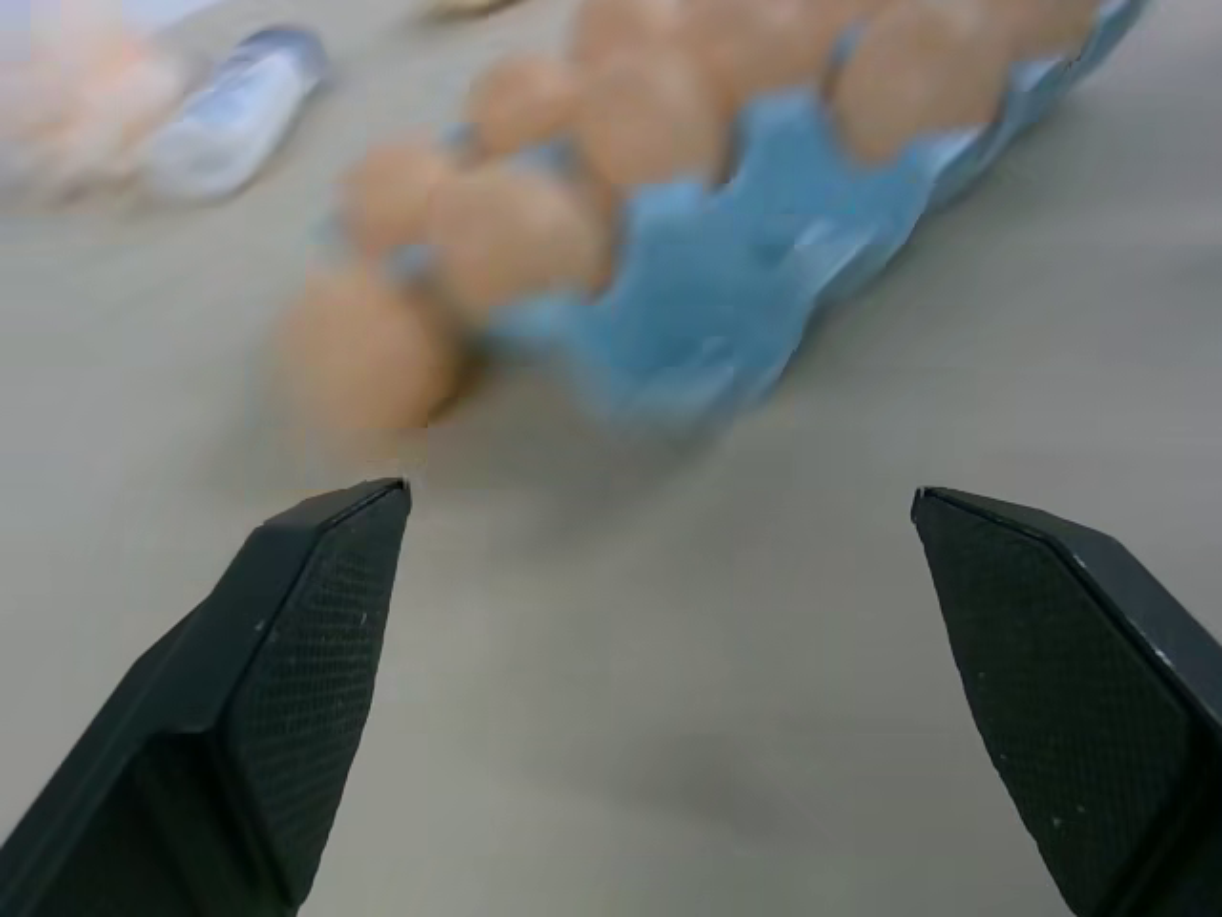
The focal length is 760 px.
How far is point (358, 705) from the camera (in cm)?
8.2
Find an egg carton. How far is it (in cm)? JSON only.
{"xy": [728, 272], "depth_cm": 16.1}
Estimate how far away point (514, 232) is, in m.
0.168
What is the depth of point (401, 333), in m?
0.177
